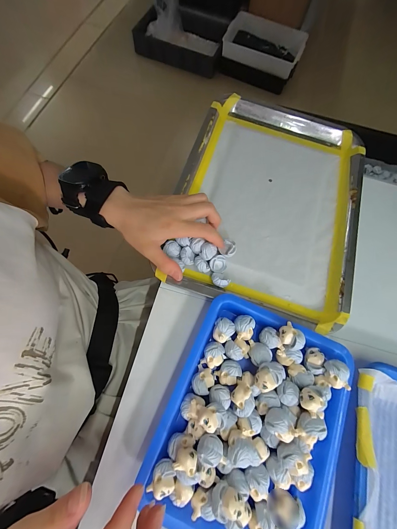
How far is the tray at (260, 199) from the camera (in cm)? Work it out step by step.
Edge pixels: (214, 101), (338, 328)
Real size ≈ 38.7 cm
Size in pixels = √((338 − 214)² + (328 − 101)²) = 259 px
Focal length ≈ 230 px
Distance from the camera = focal length × real size ÷ size in pixels = 230 × 38.7 ÷ 259 = 34.4 cm
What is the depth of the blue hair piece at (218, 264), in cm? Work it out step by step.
Edge pixels: (218, 254), (218, 273)
Real size ≈ 2.5 cm
Size in pixels = 273 − 254 = 19 px
Distance from the camera = focal length × real size ÷ size in pixels = 230 × 2.5 ÷ 19 = 30.3 cm
